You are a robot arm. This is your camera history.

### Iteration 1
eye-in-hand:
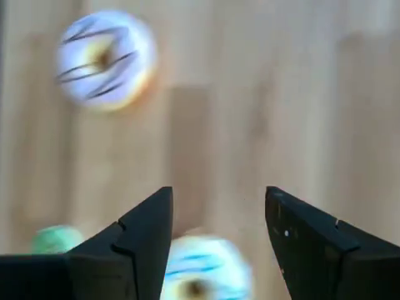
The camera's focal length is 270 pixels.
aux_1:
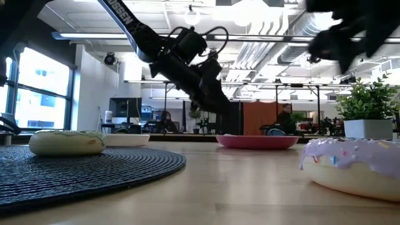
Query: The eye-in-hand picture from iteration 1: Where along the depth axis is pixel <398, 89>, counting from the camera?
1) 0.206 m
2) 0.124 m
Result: 1

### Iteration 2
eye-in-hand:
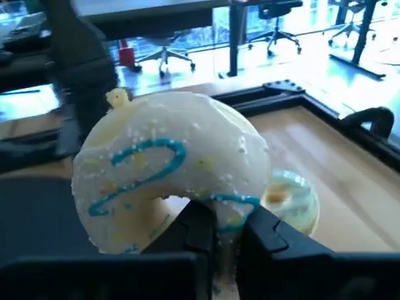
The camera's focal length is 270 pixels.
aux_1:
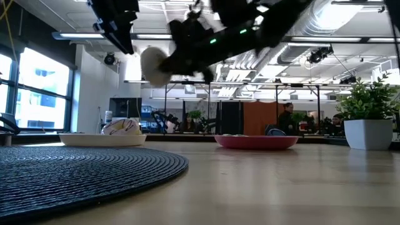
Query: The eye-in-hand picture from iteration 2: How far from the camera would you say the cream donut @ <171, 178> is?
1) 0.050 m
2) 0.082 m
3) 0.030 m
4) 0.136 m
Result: 2
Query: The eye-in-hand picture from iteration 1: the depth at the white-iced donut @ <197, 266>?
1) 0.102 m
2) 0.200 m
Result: 2
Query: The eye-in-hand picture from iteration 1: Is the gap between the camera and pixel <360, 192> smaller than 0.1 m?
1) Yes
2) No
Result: 2
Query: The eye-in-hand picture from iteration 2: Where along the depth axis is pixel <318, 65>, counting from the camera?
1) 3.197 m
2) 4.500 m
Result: 1
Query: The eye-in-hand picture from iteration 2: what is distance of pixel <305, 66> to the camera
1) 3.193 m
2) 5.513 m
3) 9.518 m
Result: 1
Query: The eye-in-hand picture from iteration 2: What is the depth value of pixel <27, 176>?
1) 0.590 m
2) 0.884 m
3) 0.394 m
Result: 3
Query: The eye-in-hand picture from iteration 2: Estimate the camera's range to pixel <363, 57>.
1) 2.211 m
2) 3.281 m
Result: 2
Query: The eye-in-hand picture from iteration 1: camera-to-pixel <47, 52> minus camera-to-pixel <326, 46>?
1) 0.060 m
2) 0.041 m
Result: 2
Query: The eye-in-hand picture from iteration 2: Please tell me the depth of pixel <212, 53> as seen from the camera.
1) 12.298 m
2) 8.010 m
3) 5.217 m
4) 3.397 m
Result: 4
